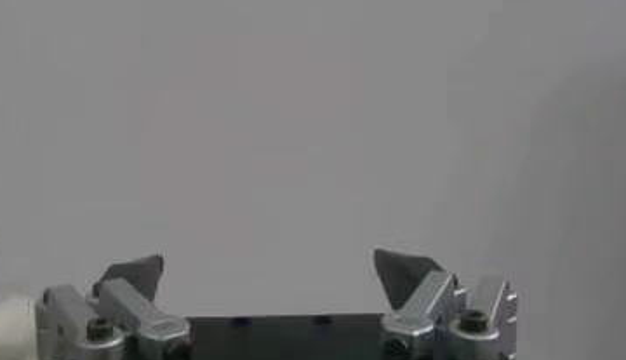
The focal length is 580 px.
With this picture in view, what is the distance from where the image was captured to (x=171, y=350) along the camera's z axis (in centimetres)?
14.6

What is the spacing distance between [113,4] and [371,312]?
15.91 inches

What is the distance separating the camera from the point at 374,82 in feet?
1.974

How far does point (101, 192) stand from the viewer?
1.820 ft

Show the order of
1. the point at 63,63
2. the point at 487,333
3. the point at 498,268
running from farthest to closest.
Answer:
the point at 498,268
the point at 63,63
the point at 487,333

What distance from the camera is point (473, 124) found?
620mm

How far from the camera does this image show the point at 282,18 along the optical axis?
1.918ft

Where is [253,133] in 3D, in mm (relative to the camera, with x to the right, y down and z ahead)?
(-62, -48, 580)

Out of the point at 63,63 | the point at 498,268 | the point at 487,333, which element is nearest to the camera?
the point at 487,333

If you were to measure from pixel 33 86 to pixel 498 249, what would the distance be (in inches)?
19.72

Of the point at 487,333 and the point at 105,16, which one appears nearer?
the point at 487,333

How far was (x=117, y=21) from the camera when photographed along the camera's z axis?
55.6 centimetres

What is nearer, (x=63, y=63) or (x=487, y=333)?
(x=487, y=333)

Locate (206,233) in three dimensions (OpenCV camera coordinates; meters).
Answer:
(-0.108, 0.053, 0.571)

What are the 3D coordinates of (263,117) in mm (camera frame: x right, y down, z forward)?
(-52, -64, 582)

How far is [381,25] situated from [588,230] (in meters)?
0.307

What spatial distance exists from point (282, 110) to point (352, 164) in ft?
0.295

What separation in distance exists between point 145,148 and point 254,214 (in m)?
0.128

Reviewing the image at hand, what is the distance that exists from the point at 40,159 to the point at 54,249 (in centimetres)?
9.0

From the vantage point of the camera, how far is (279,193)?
58.4cm

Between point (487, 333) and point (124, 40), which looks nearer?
point (487, 333)

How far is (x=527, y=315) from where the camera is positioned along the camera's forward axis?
626 millimetres

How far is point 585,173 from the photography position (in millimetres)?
640
